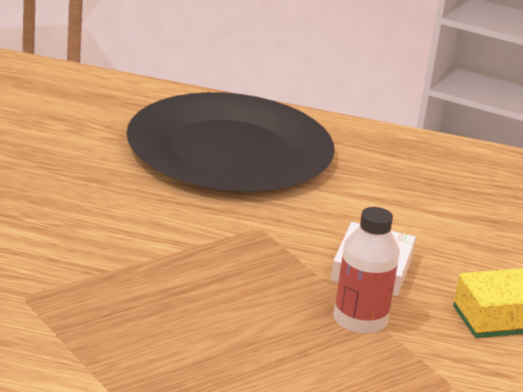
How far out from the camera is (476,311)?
142.0cm

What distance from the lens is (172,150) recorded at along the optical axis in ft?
5.539

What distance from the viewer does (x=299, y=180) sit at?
1.636 metres

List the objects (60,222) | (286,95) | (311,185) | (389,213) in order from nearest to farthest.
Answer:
(389,213), (60,222), (311,185), (286,95)

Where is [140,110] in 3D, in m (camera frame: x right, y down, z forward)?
(-0.144, -0.102, 1.743)

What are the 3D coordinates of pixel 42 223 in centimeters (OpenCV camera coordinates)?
(-22.9, 2.9, 153.1)

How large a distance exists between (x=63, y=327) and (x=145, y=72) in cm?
231.6

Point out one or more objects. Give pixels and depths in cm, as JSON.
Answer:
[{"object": "plate", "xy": [230, 141], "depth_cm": 172.2}]

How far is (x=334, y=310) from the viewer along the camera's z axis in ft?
4.697

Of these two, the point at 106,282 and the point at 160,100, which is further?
the point at 160,100

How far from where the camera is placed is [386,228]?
4.504 feet

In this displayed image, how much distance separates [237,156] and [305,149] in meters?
0.082

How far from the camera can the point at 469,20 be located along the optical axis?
10.483ft

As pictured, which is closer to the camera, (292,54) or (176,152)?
(176,152)

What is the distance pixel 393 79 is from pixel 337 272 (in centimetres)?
231.8

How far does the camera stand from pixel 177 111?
1.761 meters

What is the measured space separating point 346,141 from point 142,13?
2284 mm

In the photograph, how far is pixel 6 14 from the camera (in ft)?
12.692
